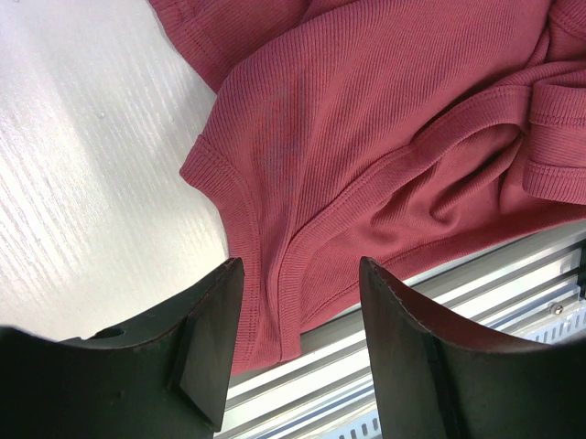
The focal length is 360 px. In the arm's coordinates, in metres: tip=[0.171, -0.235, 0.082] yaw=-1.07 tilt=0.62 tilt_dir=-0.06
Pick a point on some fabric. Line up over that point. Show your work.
Fabric: at (407, 134)
Going straight down, the gripper lands at: (266, 222)
Gap right in the image ≈ 0.082 m
Gap up in the image ≈ 0.044 m
Image right, in the arm's axes = (cos(yaw), sin(yaw)) = (cos(-1.07), sin(-1.07)) = (0.480, -0.877)
Image up, in the arm's axes = (-sin(yaw), cos(yaw)) = (0.877, 0.480)
Move = gap right × image right + gap up × image up = 0.082 × (0.480, -0.877) + 0.044 × (0.877, 0.480) = (0.078, -0.051) m
Target = tip + move = (0.171, -0.235) + (0.078, -0.051) = (0.249, -0.286) m
Length of the move = √(0.078² + (-0.051)²) = 0.093 m
Lined up already (within 0.02 m)? 0.093 ≥ 0.02, so no
